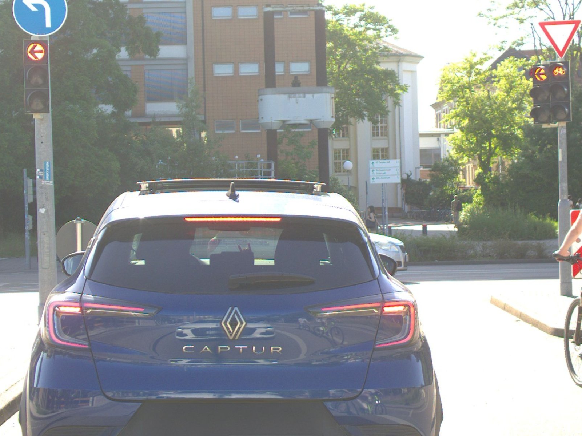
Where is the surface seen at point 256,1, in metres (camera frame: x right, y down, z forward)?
(-2.19, -13.75, 79.42)

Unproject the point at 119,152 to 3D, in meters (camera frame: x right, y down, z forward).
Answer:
(-7.58, -2.86, 54.81)

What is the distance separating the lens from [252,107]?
261 ft

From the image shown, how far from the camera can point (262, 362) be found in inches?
193

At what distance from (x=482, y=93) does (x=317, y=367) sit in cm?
7269

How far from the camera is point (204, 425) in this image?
4863 millimetres

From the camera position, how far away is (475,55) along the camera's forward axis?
3142 inches

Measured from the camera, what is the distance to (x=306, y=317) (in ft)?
16.1

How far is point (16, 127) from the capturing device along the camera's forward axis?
5169 centimetres

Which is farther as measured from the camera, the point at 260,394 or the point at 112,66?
the point at 112,66

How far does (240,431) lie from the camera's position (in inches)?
189

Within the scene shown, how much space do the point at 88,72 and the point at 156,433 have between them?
165 ft

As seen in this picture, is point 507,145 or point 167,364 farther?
point 507,145

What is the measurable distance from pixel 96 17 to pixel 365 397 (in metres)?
51.6

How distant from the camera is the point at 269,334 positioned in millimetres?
4857

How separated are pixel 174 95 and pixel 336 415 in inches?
2970

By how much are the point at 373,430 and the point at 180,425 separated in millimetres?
780

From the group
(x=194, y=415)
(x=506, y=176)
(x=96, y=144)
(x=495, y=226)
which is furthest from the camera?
(x=506, y=176)

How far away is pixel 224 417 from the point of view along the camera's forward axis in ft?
16.0

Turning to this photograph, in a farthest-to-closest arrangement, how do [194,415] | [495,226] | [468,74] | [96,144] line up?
[468,74]
[96,144]
[495,226]
[194,415]

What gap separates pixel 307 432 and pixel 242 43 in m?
75.6

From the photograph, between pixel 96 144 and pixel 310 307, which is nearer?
pixel 310 307

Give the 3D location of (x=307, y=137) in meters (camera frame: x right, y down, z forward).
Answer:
(0.88, -4.39, 68.32)
